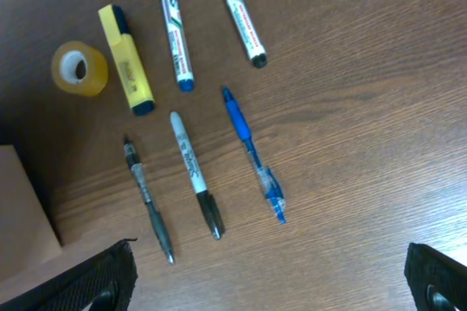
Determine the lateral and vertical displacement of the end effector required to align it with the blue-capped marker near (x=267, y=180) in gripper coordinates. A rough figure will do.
Left 1 centimetre / down 6 centimetres
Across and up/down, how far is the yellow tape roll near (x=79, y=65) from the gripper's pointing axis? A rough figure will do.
Left 22 centimetres / up 3 centimetres
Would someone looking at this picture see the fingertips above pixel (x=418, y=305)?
Yes
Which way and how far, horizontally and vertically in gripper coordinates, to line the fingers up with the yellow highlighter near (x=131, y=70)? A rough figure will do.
Left 15 centimetres / up 3 centimetres
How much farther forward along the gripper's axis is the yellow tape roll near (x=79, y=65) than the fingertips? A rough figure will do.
Around 25 centimetres
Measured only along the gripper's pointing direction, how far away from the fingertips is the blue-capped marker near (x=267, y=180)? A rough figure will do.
Around 16 centimetres
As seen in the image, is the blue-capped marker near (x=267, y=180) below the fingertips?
No
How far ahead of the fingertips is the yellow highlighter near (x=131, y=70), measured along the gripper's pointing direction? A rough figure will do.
Around 22 centimetres
